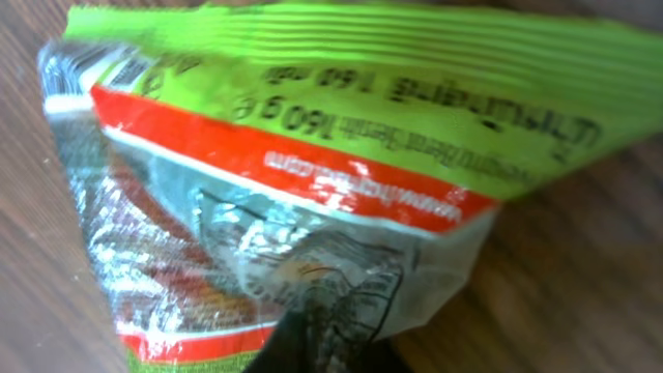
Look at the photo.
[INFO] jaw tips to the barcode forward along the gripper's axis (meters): 0.031
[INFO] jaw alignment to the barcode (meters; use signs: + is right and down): -0.056, -0.062
